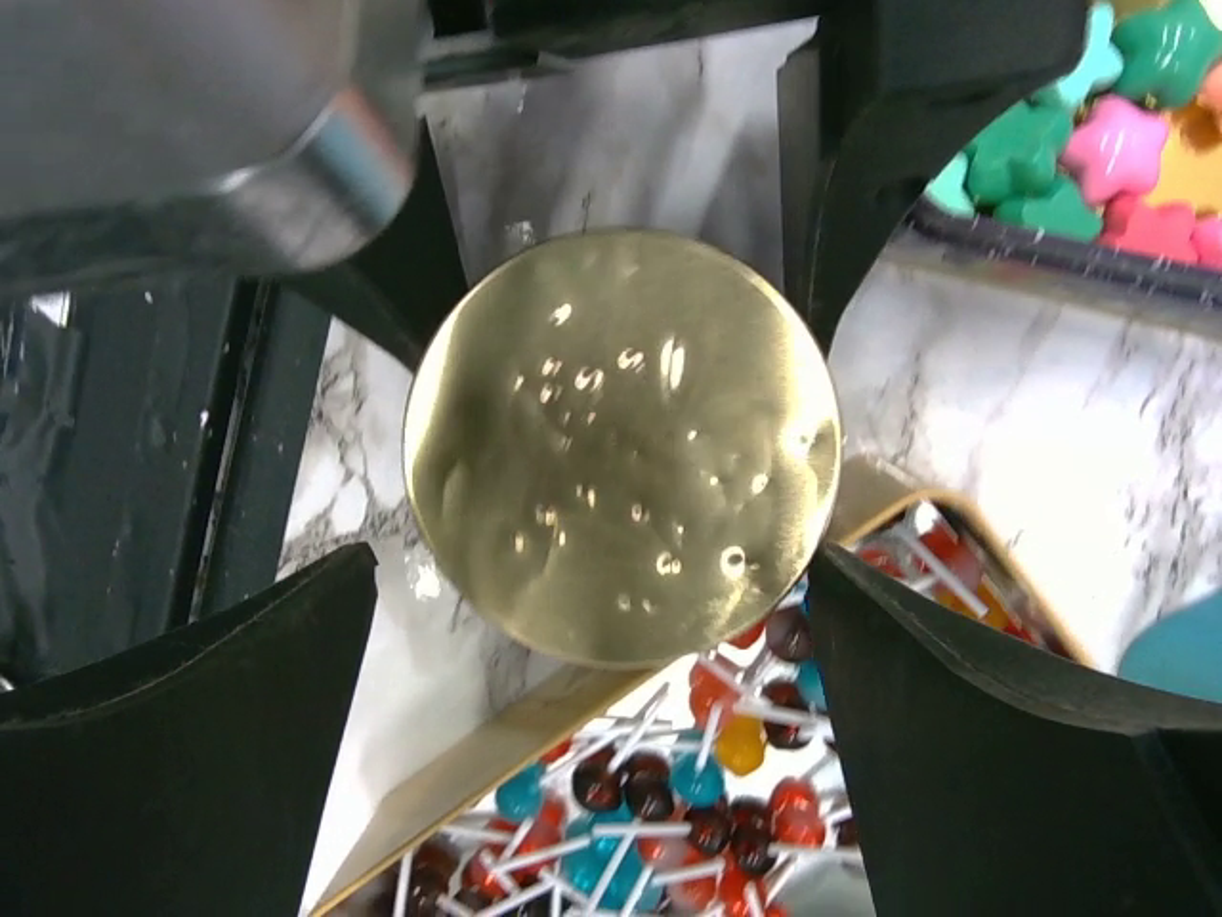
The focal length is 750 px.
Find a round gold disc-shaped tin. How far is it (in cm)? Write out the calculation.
Location: (621, 425)
Edge pixels: (405, 448), (841, 448)
Apparent size = 841 - 405 = 436 px
Actual size: about 8.0 cm
Depth = focal length * actual size / apparent size = 750 * 8.0 / 436 = 13.8 cm
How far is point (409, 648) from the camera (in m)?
0.219
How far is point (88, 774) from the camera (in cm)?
6.9
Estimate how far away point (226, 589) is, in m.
0.231
